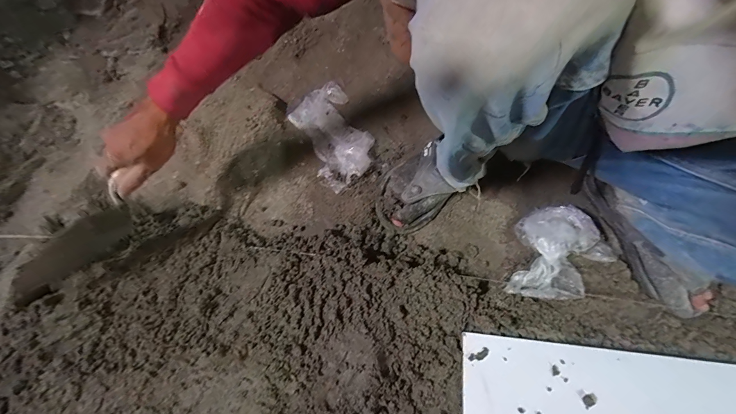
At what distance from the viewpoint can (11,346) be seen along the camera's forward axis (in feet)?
1.465

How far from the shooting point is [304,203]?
57.9 cm

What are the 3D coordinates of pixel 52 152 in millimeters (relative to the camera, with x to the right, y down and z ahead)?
(-677, -117, 675)

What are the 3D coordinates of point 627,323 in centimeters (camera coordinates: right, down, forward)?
(38.9, 17.4, 47.1)

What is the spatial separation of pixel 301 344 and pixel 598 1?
46.4cm

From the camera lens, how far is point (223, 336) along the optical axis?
0.458 metres

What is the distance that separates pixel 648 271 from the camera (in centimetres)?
49.0

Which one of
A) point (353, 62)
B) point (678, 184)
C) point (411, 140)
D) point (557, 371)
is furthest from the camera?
point (353, 62)

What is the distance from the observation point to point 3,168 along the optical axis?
24.75 inches

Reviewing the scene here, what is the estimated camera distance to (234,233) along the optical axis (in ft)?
1.748

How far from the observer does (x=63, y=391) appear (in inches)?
17.01

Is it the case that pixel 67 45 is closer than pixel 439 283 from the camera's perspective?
No

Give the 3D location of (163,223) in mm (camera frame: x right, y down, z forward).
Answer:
(-360, 28, 553)

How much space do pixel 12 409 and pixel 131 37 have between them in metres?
0.754

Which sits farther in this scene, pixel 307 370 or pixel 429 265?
pixel 429 265

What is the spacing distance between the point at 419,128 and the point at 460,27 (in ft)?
1.529

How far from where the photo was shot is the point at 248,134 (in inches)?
24.75

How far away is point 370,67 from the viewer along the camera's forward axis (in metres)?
0.716

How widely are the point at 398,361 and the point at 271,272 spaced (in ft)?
0.752

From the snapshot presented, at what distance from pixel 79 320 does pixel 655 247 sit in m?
0.852

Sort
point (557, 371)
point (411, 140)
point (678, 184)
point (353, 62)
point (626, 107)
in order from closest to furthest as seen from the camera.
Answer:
point (626, 107) → point (678, 184) → point (557, 371) → point (411, 140) → point (353, 62)

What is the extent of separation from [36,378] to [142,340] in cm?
14.1
